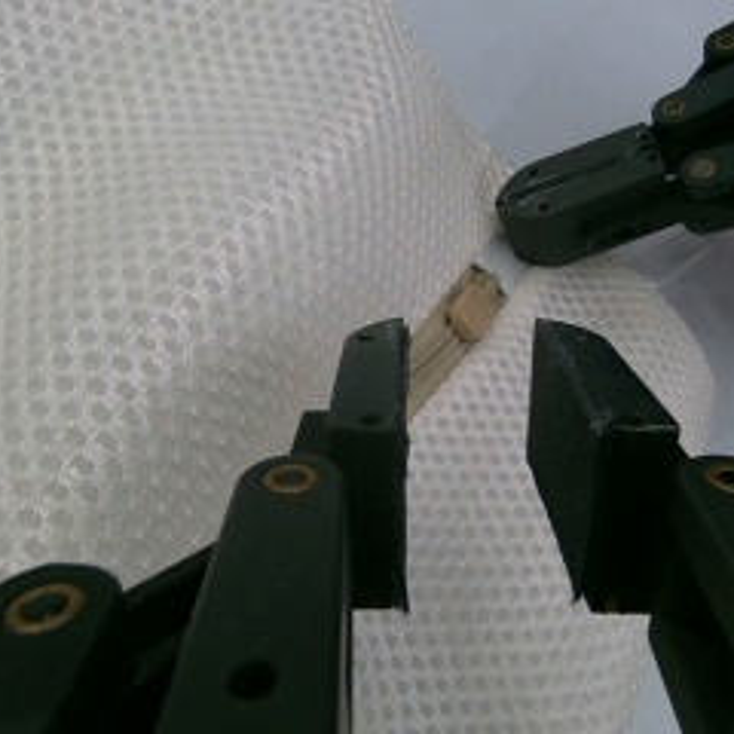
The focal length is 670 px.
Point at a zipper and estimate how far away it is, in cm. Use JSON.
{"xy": [438, 350], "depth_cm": 15.7}
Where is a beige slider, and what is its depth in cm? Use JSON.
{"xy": [469, 307], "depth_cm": 16.0}
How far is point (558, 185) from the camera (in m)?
0.164
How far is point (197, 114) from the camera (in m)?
0.138
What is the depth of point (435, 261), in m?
0.161
